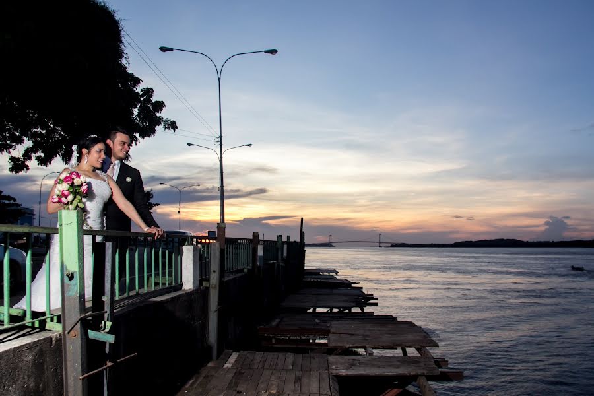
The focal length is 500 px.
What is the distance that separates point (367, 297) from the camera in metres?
21.7

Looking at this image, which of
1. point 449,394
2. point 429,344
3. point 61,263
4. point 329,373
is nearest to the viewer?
point 61,263

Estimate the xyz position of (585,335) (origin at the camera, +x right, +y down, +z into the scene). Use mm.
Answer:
(13026, 6208, 22688)

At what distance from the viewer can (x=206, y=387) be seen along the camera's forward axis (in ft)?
22.4

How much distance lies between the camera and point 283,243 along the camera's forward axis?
2317 cm

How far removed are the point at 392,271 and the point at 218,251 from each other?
223ft

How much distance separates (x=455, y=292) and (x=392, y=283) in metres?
8.84

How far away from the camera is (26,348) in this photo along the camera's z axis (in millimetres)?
3584

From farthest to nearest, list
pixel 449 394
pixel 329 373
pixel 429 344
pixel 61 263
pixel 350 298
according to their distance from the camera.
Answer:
pixel 350 298, pixel 449 394, pixel 429 344, pixel 329 373, pixel 61 263

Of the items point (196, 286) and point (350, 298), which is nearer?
point (196, 286)

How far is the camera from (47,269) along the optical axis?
424 centimetres

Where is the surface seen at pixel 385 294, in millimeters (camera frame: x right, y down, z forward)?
(6745, 7402, 38500)

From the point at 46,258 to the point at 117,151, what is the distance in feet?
4.22

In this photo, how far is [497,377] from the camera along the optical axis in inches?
584

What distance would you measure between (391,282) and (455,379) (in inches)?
1708

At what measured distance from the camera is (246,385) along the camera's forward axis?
6934 millimetres

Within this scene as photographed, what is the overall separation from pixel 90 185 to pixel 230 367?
14.0 ft

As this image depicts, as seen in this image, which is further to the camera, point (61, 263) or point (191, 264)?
point (191, 264)

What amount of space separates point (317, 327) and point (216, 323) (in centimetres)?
444

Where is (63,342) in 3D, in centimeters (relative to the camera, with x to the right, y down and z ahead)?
(-185, 115, 400)

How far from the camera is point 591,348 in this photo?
64.9ft

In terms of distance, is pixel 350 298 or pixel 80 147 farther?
pixel 350 298

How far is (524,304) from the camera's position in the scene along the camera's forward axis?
111 feet
